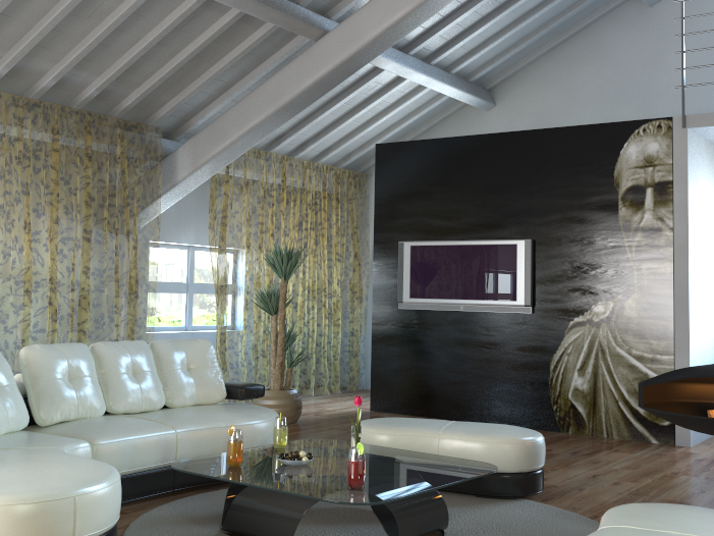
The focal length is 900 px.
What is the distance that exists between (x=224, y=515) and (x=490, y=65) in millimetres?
6457

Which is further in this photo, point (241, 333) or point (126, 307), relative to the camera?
point (241, 333)

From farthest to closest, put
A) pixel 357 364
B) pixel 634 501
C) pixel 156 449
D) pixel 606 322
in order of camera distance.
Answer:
pixel 357 364 > pixel 606 322 > pixel 634 501 > pixel 156 449

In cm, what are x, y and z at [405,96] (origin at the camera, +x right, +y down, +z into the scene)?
(52, -183, 956)

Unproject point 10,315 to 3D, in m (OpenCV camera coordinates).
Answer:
(-4.20, 0.57, 10.85)

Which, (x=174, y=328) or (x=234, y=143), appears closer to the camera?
(x=234, y=143)

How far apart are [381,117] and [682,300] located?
3868mm

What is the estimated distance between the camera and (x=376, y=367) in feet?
28.8

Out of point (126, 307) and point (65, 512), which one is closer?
point (65, 512)

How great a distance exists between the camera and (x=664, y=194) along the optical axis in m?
7.34

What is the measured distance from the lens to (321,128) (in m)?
9.56

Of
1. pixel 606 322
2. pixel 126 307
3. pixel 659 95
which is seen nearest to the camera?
pixel 606 322

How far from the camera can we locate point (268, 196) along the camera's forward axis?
15856mm

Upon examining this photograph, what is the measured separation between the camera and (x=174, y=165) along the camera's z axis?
8.18 metres

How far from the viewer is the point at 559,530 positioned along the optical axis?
14.5ft

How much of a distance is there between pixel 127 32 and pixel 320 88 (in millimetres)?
1641

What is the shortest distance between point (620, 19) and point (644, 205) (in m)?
2.78

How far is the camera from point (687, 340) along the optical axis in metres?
7.21

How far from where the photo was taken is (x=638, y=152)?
24.5 ft

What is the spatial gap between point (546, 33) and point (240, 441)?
6.64 m

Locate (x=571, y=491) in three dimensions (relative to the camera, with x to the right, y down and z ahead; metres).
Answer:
(1.25, 1.30, 5.38)

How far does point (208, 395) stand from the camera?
5.71 metres

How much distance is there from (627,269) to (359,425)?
154 inches
